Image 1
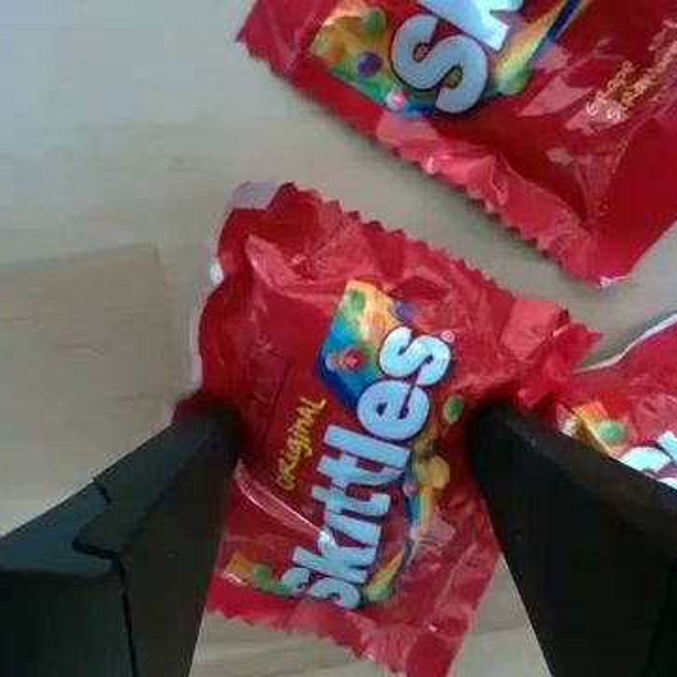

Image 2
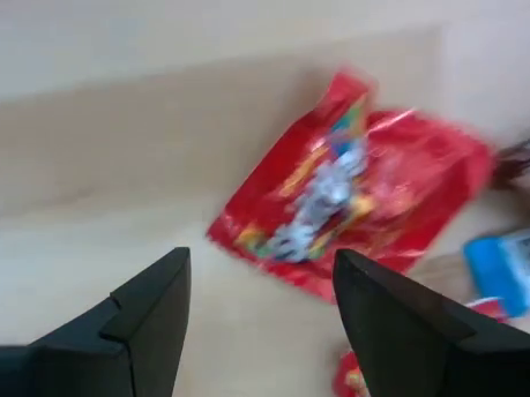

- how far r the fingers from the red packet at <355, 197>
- 0.040m
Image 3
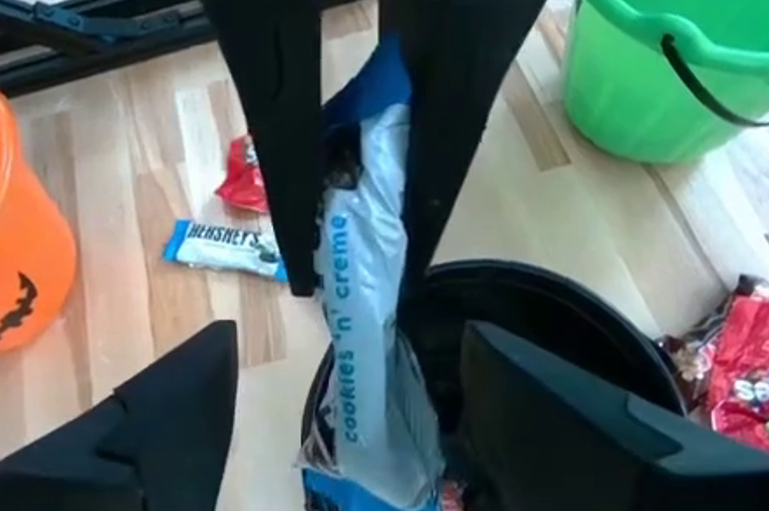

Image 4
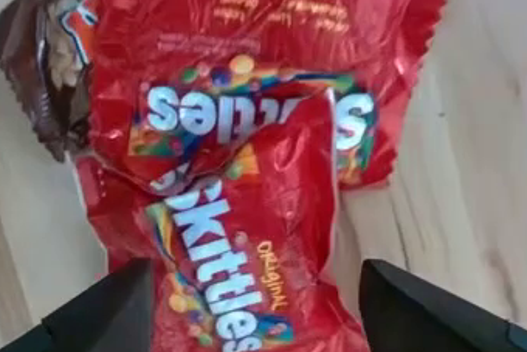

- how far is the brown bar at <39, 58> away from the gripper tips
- 0.081m
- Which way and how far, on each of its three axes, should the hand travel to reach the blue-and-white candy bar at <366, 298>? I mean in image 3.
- left 0.002m, then up 0.018m, then back 0.013m
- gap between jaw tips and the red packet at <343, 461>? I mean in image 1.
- 0.012m
